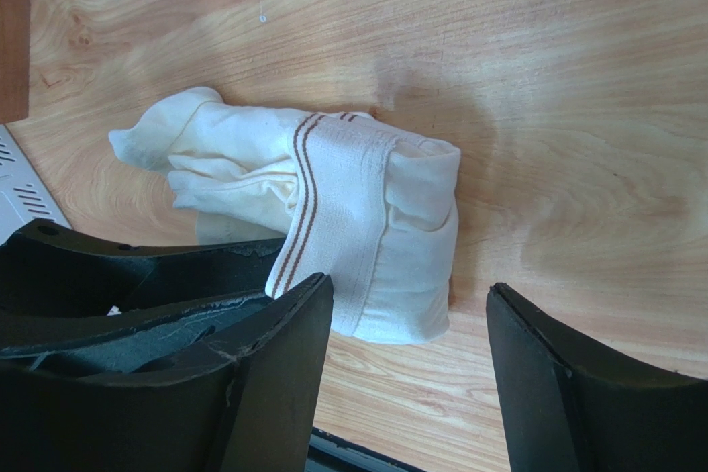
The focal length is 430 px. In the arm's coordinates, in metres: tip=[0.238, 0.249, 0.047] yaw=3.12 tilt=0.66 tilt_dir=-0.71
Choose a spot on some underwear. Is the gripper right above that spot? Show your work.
Underwear: at (329, 221)
Spot straight below the gripper: (411, 286)
Offset right in the image ≈ -0.029 m
Offset up in the image ≈ 0.021 m
Image right, in the arm's axes = (cos(yaw), sin(yaw)) = (cos(3.12), sin(3.12)) = (-1.000, 0.022)
Image up, in the arm's axes = (-sin(yaw), cos(yaw)) = (-0.022, -1.000)
Move = offset right × image right + offset up × image up = -0.029 × (-1.000, 0.022) + 0.021 × (-0.022, -1.000) = (0.029, -0.022) m
New position = tip + move = (0.238, 0.249) + (0.029, -0.022) = (0.267, 0.227) m
Distance to move = √(0.029² + (-0.022)²) = 0.036 m
Lined up (within 0.02 m)? 0.036 ≥ 0.02, so no
